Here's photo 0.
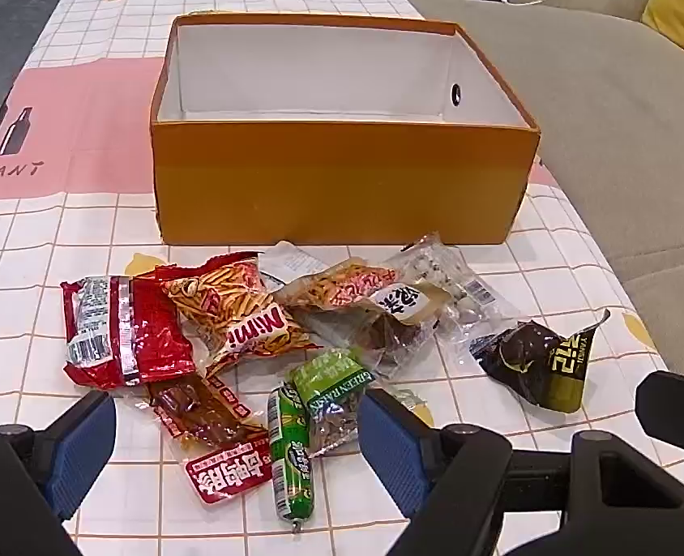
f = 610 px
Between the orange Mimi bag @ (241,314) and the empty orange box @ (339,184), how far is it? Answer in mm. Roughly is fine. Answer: 134 mm
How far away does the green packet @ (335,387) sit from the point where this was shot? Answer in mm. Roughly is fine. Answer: 349 mm
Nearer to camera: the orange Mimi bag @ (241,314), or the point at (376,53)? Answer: The orange Mimi bag @ (241,314)
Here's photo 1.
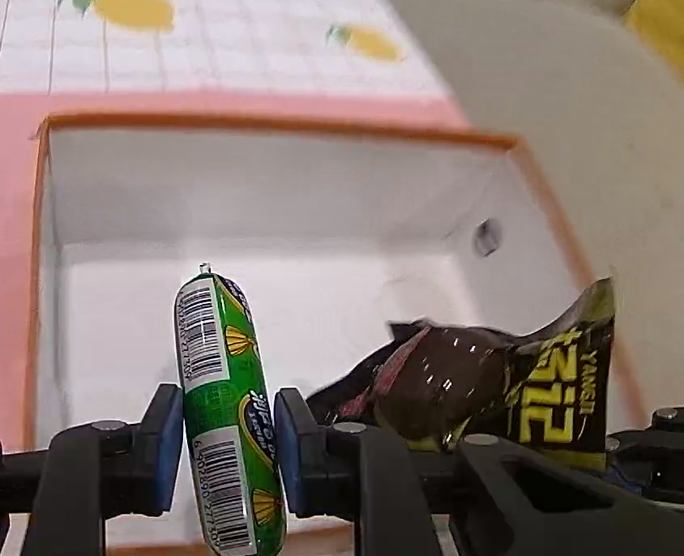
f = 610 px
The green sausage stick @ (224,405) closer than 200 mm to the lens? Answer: Yes
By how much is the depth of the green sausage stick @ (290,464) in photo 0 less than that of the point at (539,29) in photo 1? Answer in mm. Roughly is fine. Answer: 444 mm
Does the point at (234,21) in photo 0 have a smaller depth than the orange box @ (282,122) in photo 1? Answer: No
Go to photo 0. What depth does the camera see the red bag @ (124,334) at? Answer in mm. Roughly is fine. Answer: 361 mm
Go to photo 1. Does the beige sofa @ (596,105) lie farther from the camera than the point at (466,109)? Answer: Yes
